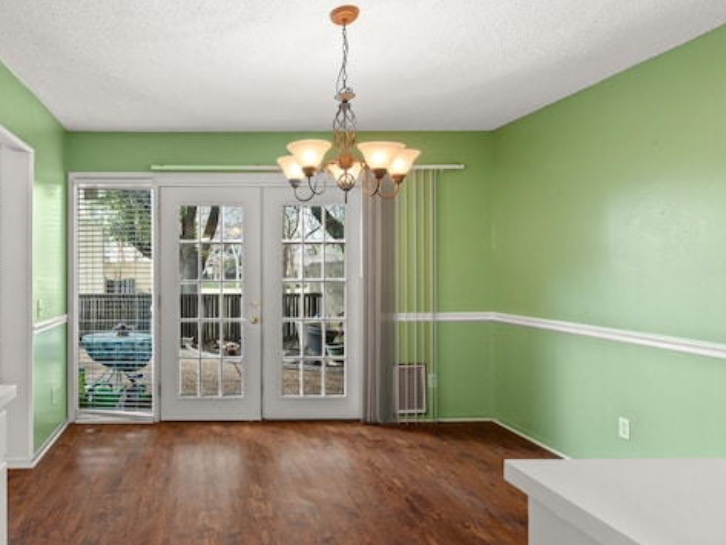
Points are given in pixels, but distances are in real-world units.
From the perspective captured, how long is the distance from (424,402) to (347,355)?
74cm

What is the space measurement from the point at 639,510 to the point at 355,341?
3997 millimetres

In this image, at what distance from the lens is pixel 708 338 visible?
287cm

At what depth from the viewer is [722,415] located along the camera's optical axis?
9.19ft

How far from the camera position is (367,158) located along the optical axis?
104 inches

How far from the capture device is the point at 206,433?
168 inches

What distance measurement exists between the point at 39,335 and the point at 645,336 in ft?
12.2

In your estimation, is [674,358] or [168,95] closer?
[674,358]

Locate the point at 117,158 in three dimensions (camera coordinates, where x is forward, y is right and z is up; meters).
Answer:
(4.48, -2.00, 0.92)

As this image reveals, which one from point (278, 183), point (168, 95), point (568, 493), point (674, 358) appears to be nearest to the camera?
point (568, 493)

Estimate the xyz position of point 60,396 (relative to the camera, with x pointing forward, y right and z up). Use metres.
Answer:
(4.22, -2.33, -0.96)

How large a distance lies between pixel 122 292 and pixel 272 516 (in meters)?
2.62

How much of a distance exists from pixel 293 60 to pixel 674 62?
6.50ft

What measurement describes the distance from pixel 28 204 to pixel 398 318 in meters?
2.84

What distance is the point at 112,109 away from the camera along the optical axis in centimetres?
386

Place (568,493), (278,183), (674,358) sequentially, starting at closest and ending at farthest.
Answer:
1. (568,493)
2. (674,358)
3. (278,183)

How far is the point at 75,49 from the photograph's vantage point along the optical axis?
9.27 feet

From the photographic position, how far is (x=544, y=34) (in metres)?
2.87

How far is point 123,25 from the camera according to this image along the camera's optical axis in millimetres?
2557

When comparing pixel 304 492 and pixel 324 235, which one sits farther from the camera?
pixel 324 235

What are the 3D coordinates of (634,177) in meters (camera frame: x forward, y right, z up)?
(3.31, 1.52, 0.53)

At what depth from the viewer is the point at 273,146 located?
4631 millimetres

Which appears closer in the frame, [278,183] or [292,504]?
[292,504]
